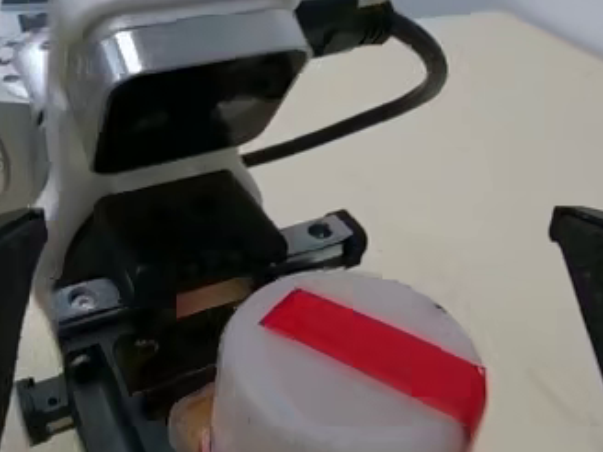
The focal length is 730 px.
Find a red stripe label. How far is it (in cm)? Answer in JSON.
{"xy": [405, 362], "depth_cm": 10.2}
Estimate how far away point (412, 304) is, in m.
0.112
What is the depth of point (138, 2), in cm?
12.7
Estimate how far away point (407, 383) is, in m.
0.100
